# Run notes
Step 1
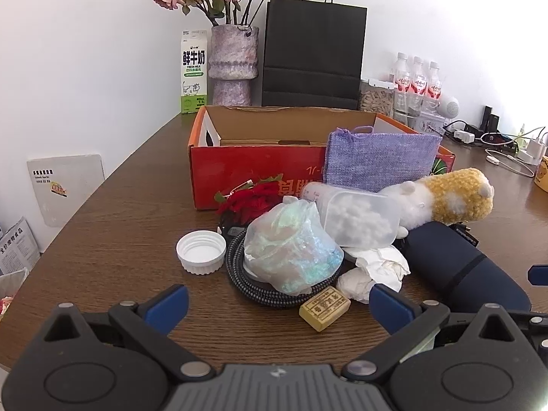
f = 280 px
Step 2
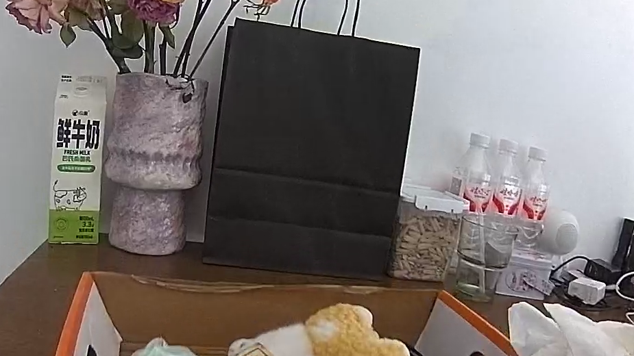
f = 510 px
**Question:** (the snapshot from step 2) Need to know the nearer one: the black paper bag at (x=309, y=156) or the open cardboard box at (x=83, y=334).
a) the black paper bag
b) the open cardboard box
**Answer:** b)

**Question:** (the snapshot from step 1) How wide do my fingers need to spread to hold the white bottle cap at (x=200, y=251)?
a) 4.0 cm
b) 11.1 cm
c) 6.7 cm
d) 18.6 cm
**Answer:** a)

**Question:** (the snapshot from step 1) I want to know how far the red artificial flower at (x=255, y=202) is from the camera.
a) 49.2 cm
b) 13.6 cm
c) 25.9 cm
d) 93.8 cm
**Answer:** c)

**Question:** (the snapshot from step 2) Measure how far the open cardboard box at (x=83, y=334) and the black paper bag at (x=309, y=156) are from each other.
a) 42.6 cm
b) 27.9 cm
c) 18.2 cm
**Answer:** a)

